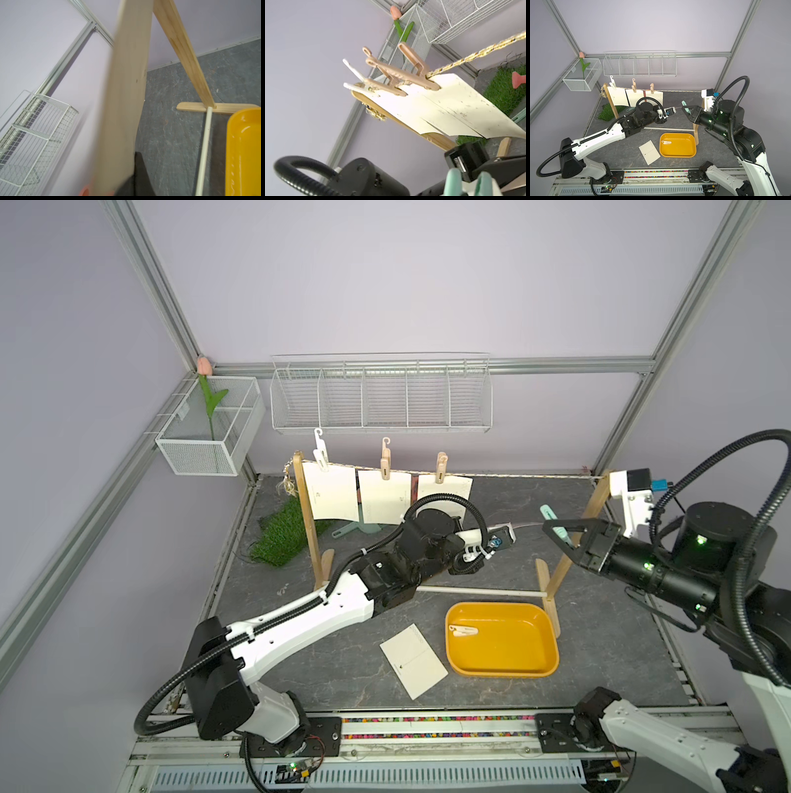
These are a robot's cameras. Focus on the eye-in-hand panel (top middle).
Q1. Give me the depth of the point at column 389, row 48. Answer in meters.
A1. 0.947 m or so.

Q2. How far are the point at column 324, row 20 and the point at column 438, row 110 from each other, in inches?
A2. 26.0 in

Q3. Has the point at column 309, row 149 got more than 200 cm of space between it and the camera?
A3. no

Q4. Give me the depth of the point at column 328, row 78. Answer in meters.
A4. Roughly 0.866 m.

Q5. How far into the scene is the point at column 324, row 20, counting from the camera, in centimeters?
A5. Estimated at 89.8 cm.

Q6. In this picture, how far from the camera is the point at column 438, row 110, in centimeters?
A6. 35.2 cm from the camera.

